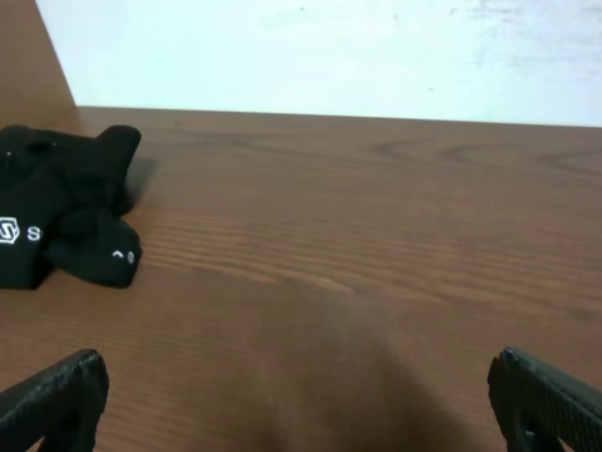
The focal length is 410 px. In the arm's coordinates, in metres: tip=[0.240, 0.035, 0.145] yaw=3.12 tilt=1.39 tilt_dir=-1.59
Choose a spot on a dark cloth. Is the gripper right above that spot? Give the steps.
Dark cloth: pixel (9, 214)
Where the gripper would land: below the picture
Offset right in the picture: about -0.249 m
Offset up in the picture: about 0.225 m
Picture right, in the arm's axes = (cos(yaw), sin(yaw)) = (cos(3.12), sin(3.12)) = (-1.000, 0.022)
Picture up, in the arm's axes = (-sin(yaw), cos(yaw)) = (-0.022, -1.000)
Move = offset right * picture right + offset up * picture up = -0.249 * (-1.000, 0.022) + 0.225 * (-0.022, -1.000) = (0.244, -0.230) m
Goal = tip + move = (0.240, 0.035) + (0.244, -0.230) = (0.484, -0.195) m
Length of the move = sqrt(0.244^2 + (-0.230)^2) = 0.335 m
Lined up (within 0.02 m)? 0.335 >= 0.02, so no
